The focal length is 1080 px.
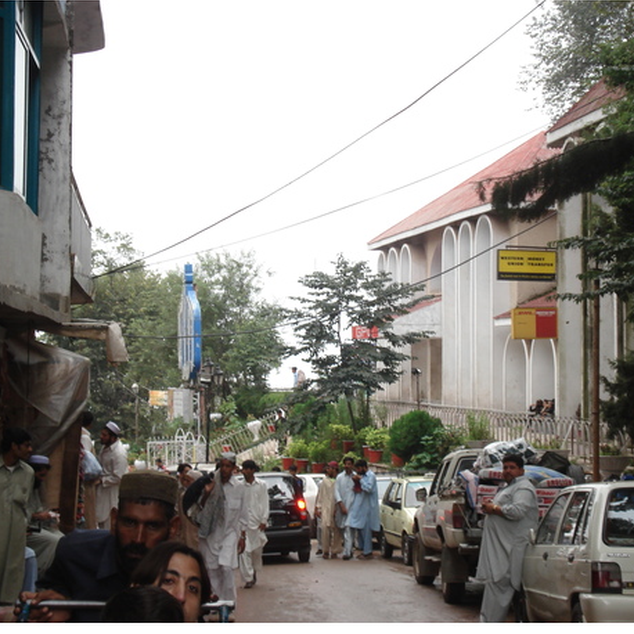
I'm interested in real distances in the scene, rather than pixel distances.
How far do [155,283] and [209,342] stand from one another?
175 inches

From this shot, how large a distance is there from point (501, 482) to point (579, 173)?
396 cm

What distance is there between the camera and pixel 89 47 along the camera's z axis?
15.7 meters

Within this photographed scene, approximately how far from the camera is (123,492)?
4959mm

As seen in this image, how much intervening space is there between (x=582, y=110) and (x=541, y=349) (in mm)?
9096

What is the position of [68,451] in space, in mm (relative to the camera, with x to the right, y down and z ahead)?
(-2964, 1610, 12892)

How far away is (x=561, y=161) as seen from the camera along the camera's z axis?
10575 mm

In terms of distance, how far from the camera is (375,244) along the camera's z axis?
1732 inches

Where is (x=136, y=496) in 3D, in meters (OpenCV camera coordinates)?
(-0.83, 0.82, 4.94)

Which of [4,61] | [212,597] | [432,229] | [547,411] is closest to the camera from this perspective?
[212,597]

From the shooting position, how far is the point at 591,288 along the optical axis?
863 inches

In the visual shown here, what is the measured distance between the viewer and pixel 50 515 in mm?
9404

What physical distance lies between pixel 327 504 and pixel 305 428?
50.6 ft

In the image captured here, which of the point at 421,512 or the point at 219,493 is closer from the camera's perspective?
the point at 219,493

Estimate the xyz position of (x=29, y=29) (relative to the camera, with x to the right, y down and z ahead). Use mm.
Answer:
(-2968, -2968, 11150)

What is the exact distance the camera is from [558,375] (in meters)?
25.9

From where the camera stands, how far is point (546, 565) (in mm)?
9469

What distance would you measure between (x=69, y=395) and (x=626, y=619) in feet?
21.7

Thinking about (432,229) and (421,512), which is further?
(432,229)

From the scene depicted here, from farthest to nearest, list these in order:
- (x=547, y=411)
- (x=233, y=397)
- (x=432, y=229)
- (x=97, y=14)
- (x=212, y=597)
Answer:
(x=233, y=397) → (x=432, y=229) → (x=547, y=411) → (x=97, y=14) → (x=212, y=597)

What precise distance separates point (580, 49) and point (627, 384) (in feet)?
51.4

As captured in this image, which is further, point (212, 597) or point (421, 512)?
point (421, 512)

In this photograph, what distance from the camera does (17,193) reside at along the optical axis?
994 centimetres
